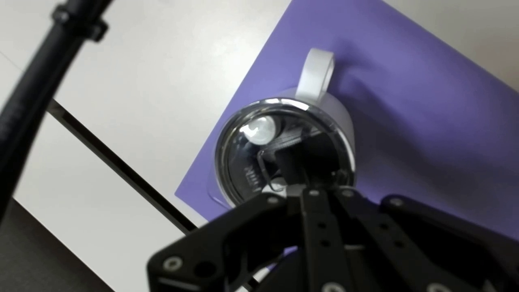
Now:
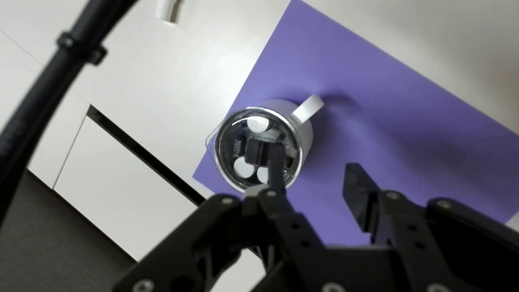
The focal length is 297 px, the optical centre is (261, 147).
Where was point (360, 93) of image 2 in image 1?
[406, 100]
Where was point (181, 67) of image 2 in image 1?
[164, 53]
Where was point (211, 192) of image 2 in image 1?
[200, 213]
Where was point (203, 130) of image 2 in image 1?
[190, 136]
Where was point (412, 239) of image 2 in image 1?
on the gripper
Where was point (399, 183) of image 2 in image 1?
hidden
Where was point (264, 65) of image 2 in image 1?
[273, 55]
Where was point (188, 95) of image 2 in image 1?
[172, 90]
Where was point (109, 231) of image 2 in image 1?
[78, 247]
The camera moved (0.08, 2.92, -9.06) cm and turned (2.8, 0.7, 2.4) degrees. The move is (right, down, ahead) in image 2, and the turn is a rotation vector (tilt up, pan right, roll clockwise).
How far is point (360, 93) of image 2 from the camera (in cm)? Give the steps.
Same point in image 1: (406, 100)
Lens distortion: small
Without the rotation = (406, 100) rotated by (-2.8, -0.7, -2.4) degrees = (399, 109)
Parallax in x = 399 - 360 = 39 px
Pixels from centre = 399 - 261 = 138 px
Depth = (focal length · move right - pixels from centre · move ahead) / parallax = (297 · 0.08 - 138 · (-9.06)) / 39 = (23.76 - (-1250.28)) / 39 = 1274.04 / 39 = 32.7 cm
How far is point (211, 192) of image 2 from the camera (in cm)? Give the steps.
Same point in image 1: (200, 213)
Lens distortion: small
Without the rotation = (200, 213) rotated by (-2.8, -0.7, -2.4) degrees = (199, 231)
Parallax in y = 231 - 192 = 39 px
Pixels from centre = 231 - 147 = 84 px
Depth = (focal length · move down - pixels from centre · move ahead) / parallax = (297 · 2.92 - 84 · (-9.06)) / 39 = (867.24 - (-761.04)) / 39 = 1628.28 / 39 = 41.8 cm
